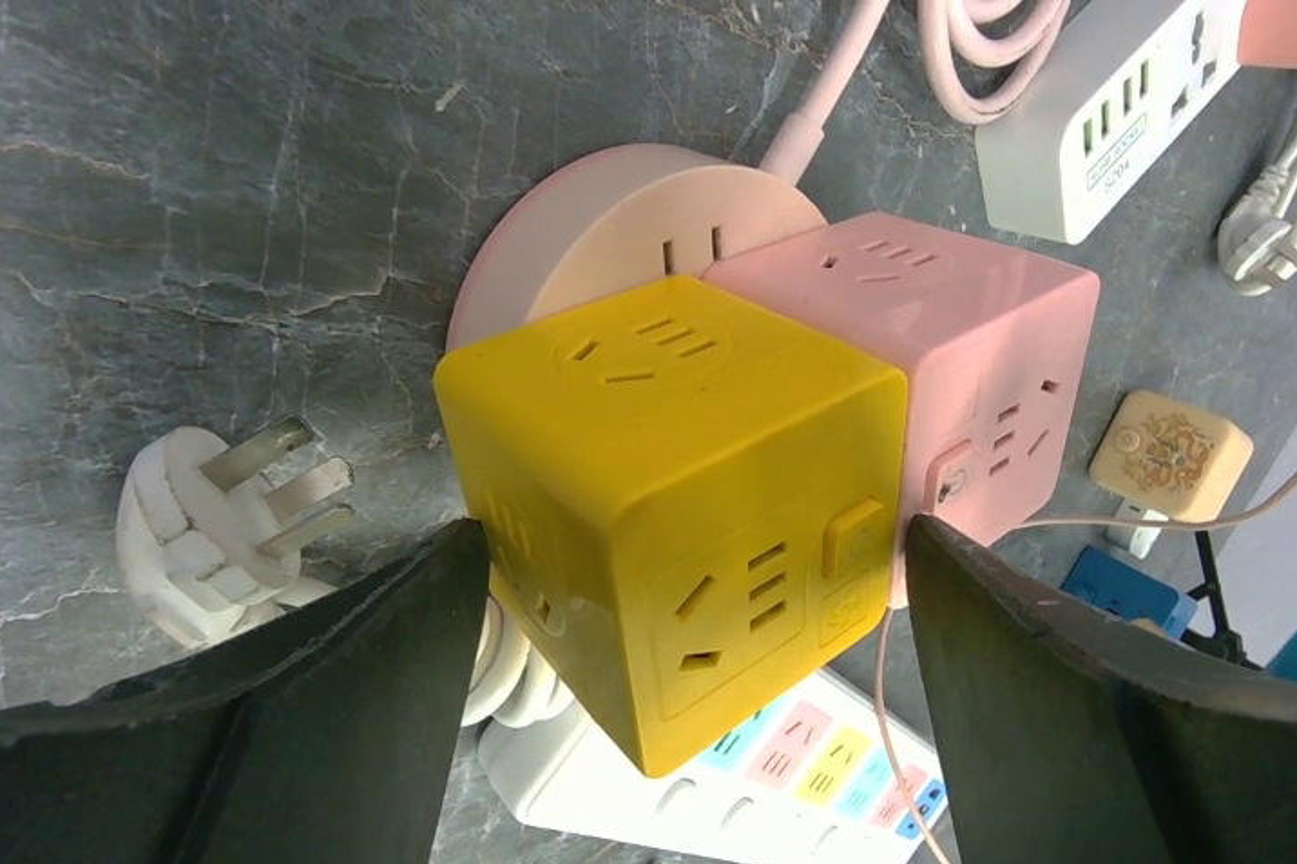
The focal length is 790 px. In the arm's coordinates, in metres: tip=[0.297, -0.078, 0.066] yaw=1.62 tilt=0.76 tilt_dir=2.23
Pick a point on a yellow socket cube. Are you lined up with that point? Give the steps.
Yellow socket cube: at (676, 430)
Where the gripper would land if lowered vertically: (692, 534)
Offset right in the picture ≈ -0.016 m
Offset up in the picture ≈ 0.035 m
Picture right, in the arm's axes = (cos(yaw), sin(yaw)) = (cos(1.62), sin(1.62)) = (-0.049, 0.999)
Picture up, in the arm's axes = (-sin(yaw), cos(yaw)) = (-0.999, -0.049)
Move = offset right · picture right + offset up · picture up = -0.016 · (-0.049, 0.999) + 0.035 · (-0.999, -0.049) = (-0.034, -0.018) m
Target = tip + move = (0.297, -0.078) + (-0.034, -0.018) = (0.263, -0.096) m
Length of the move = √((-0.034)² + (-0.018)²) = 0.038 m
Lined up (within 0.02 m)? 0.038 ≥ 0.02, so no
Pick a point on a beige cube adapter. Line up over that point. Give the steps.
Beige cube adapter: at (1172, 453)
Where the gripper would land if lowered vertically: (692, 534)
Offset right in the picture ≈ 0.335 m
Offset up in the picture ≈ -0.110 m (measured in the arm's xy plane; from this camera angle, the point appears above the landing spot)
Picture right, in the arm's axes = (cos(yaw), sin(yaw)) = (cos(1.62), sin(1.62)) = (-0.049, 0.999)
Picture up, in the arm's axes = (-sin(yaw), cos(yaw)) = (-0.999, -0.049)
Move = offset right · picture right + offset up · picture up = 0.335 · (-0.049, 0.999) + (-0.110) · (-0.999, -0.049) = (0.093, 0.340) m
Target = tip + move = (0.297, -0.078) + (0.093, 0.340) = (0.390, 0.262) m
Length of the move = √(0.093² + 0.340²) = 0.352 m
Lined up to begin with (within 0.02 m)? 0.352 ≥ 0.02, so no
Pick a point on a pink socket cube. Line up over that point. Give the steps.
Pink socket cube: at (964, 308)
Where the gripper would land if lowered vertically: (692, 534)
Offset right in the picture ≈ 0.046 m
Offset up in the picture ≈ 0.041 m
Picture right, in the arm's axes = (cos(yaw), sin(yaw)) = (cos(1.62), sin(1.62)) = (-0.049, 0.999)
Picture up, in the arm's axes = (-sin(yaw), cos(yaw)) = (-0.999, -0.049)
Move = offset right · picture right + offset up · picture up = 0.046 · (-0.049, 0.999) + 0.041 · (-0.999, -0.049) = (-0.043, 0.044) m
Target = tip + move = (0.297, -0.078) + (-0.043, 0.044) = (0.254, -0.034) m
Length of the move = √((-0.043)² + 0.044²) = 0.062 m
Lined up to begin with (within 0.02 m)? 0.062 ≥ 0.02, so no
